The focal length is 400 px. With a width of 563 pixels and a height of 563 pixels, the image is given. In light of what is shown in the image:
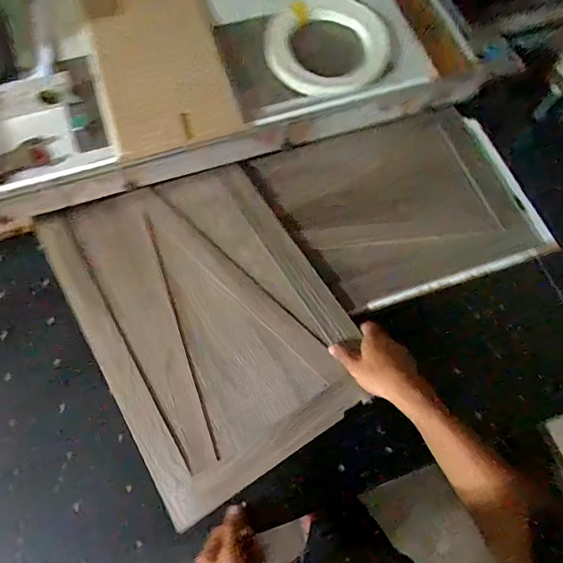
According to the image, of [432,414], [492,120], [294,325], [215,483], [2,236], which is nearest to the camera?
[432,414]

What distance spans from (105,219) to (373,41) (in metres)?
0.622

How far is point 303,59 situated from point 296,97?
0.080 m

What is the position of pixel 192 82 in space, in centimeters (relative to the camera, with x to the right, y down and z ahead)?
(-15.8, -35.5, 70.9)

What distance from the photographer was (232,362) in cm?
65.0

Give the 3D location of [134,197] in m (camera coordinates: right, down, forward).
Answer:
(-0.287, -0.164, 0.778)

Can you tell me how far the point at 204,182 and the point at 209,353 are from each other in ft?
1.101

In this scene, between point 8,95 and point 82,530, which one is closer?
point 82,530

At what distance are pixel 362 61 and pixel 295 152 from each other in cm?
22.2

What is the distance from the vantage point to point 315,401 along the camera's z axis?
615 millimetres

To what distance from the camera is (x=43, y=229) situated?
2.403 ft

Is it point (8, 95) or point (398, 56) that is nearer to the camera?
point (8, 95)

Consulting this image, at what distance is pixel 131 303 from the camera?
2.273ft

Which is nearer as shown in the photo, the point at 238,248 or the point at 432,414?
the point at 432,414

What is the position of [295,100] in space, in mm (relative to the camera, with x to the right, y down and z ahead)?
(27, -349, 768)

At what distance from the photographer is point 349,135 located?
755mm

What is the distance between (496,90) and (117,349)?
1.075 m

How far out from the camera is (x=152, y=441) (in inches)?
24.04

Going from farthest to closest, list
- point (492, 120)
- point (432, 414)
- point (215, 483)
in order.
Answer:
1. point (492, 120)
2. point (215, 483)
3. point (432, 414)

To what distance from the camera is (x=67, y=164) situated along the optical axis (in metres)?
0.688

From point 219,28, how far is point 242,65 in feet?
0.253

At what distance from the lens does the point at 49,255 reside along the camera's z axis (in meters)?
0.724

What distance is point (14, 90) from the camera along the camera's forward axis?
67.2 centimetres
